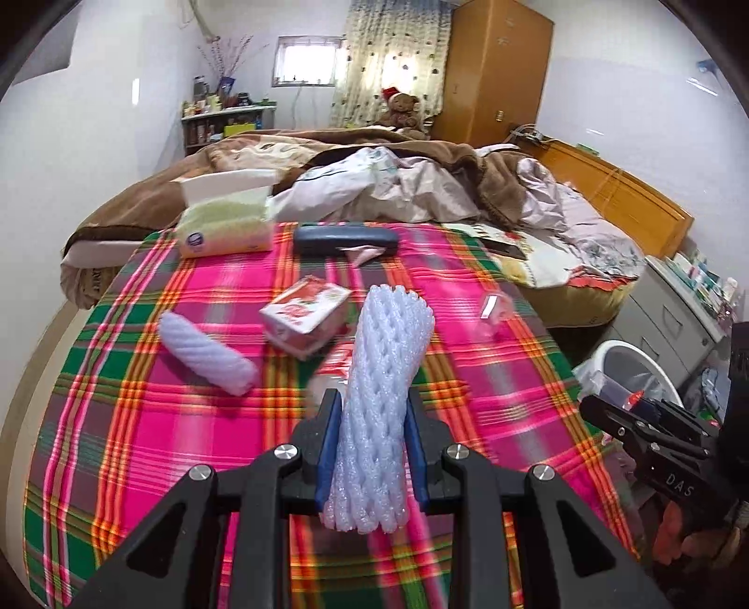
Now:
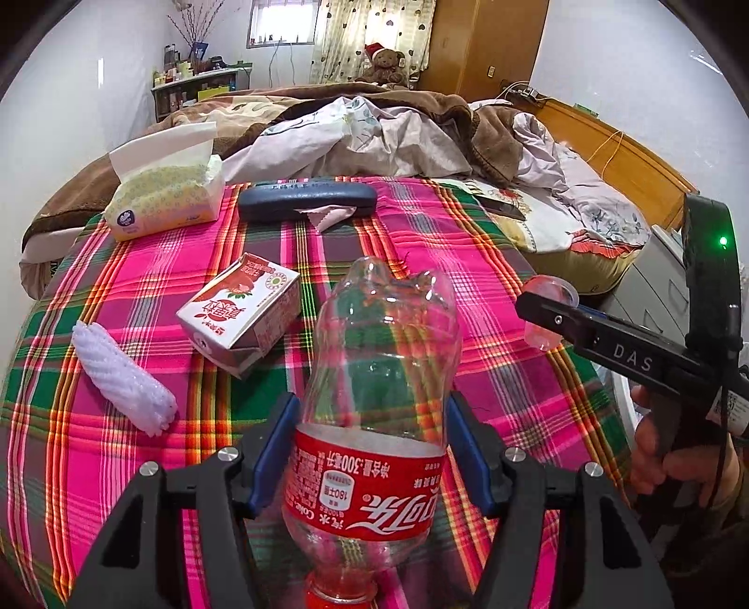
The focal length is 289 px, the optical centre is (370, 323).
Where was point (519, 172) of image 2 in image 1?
[523, 215]
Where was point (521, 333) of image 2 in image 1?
[510, 342]
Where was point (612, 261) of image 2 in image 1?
[609, 293]
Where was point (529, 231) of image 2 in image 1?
[529, 269]
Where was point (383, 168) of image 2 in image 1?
[401, 214]
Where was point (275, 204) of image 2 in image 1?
[322, 242]
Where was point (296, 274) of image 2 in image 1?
[348, 291]
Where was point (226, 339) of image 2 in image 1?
[303, 329]
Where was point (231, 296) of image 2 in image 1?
[302, 303]
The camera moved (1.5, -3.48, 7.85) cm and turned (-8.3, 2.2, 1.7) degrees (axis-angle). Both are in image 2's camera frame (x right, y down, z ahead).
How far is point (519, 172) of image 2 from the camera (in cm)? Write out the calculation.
Same point in image 1: (523, 215)
Lens distortion: too large to triangulate
Depth by eye ≈ 76.5 cm
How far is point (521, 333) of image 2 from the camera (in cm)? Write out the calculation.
Same point in image 1: (510, 342)
Lens distortion: too large to triangulate
Depth by eye ≈ 22.1 cm
